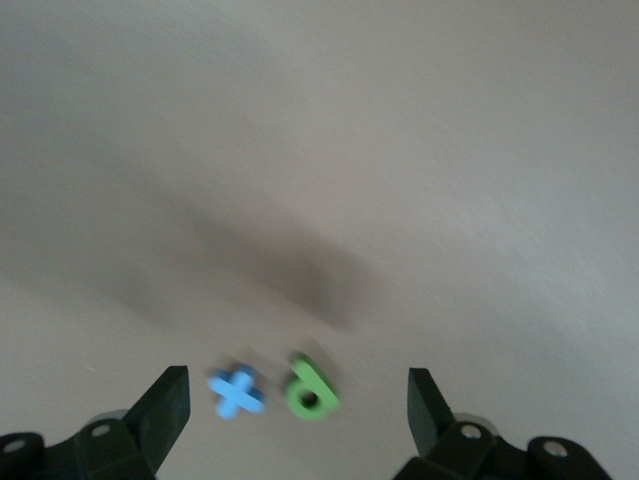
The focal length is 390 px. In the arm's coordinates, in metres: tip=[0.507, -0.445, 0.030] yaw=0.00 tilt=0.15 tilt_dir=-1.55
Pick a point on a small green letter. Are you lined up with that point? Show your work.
Small green letter: at (312, 397)
Where the gripper would land: (302, 346)
Offset right in the image ≈ 0.004 m
Offset up in the image ≈ -0.029 m
Image right, in the arm's axes = (cos(yaw), sin(yaw)) = (cos(0.00), sin(0.00)) = (1.000, 0.000)
Image up, in the arm's axes = (-sin(yaw), cos(yaw)) = (0.000, 1.000)
Move = offset right · image right + offset up · image up = 0.004 · (1.000, 0.000) + (-0.029) · (0.000, 1.000) = (0.004, -0.029) m
Goal = tip + move = (0.507, -0.445) + (0.004, -0.029) = (0.511, -0.474) m
Distance to move = √(0.004² + (-0.029)²) = 0.029 m
Lined up (within 0.02 m)? 0.029 ≥ 0.02, so no
